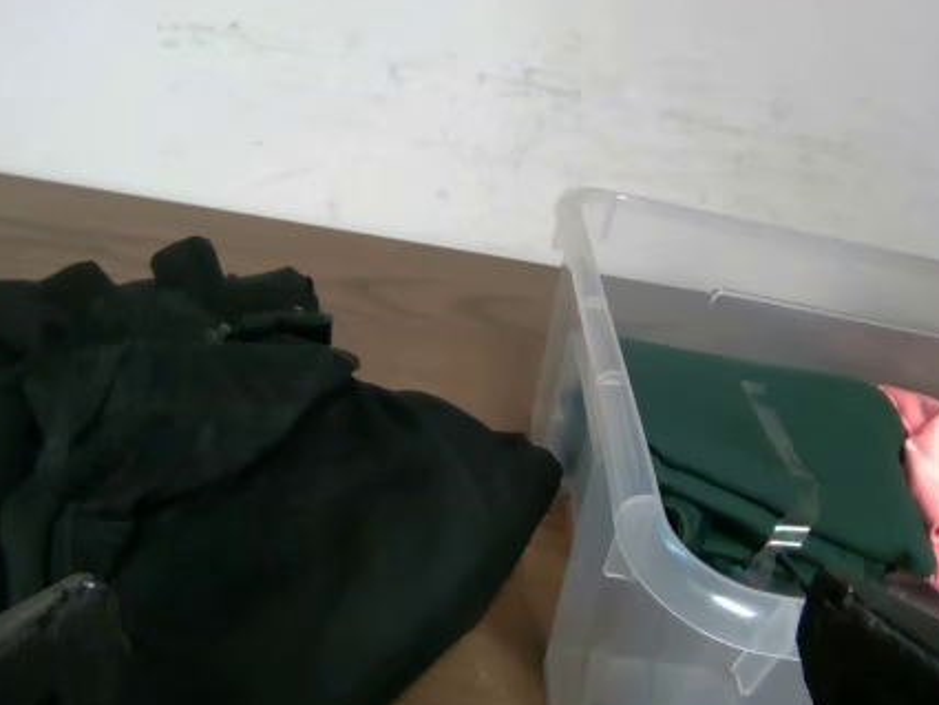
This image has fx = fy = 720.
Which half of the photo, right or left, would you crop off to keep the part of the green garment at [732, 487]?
Left
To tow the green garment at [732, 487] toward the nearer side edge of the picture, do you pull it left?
No
